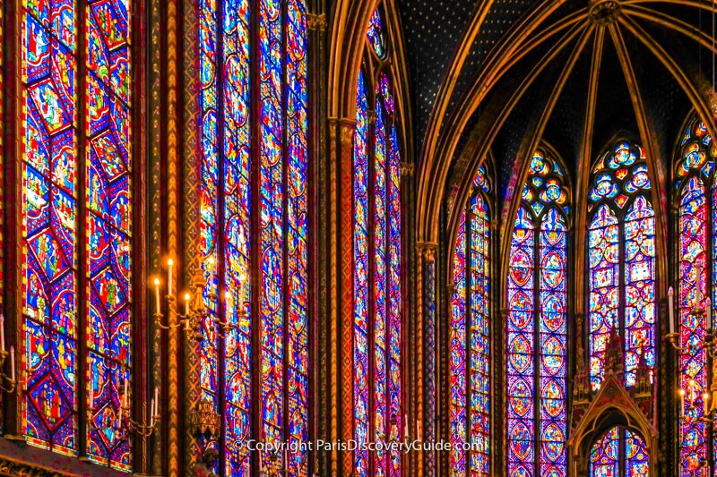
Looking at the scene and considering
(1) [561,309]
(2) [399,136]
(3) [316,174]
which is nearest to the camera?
(3) [316,174]

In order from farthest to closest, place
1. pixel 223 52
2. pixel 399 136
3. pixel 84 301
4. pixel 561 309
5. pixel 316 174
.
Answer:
1. pixel 561 309
2. pixel 399 136
3. pixel 316 174
4. pixel 223 52
5. pixel 84 301

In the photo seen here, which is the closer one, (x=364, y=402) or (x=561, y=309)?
(x=364, y=402)

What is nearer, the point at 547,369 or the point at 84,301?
the point at 84,301

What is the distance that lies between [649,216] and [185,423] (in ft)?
66.3

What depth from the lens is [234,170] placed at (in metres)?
20.0

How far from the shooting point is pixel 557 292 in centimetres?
3556

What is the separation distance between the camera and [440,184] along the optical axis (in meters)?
31.1

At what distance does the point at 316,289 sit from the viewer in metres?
23.3

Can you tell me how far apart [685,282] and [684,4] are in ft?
22.4

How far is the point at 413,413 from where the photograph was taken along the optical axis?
29.3m

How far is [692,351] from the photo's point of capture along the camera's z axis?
32125mm

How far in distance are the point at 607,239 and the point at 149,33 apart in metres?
19.9

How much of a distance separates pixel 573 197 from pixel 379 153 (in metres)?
8.88

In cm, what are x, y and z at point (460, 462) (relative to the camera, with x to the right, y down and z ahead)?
(228, 502, 3250)

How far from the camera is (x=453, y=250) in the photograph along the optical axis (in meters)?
32.8

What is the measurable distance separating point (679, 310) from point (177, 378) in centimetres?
1890

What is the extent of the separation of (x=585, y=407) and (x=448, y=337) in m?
3.99

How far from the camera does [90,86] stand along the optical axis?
1590 centimetres

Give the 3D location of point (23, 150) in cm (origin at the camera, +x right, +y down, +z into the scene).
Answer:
(-327, -86, 1415)

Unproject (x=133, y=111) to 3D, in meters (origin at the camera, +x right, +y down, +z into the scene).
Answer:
(-2.62, -1.49, 16.94)

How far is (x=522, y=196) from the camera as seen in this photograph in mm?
35906

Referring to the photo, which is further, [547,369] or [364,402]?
[547,369]
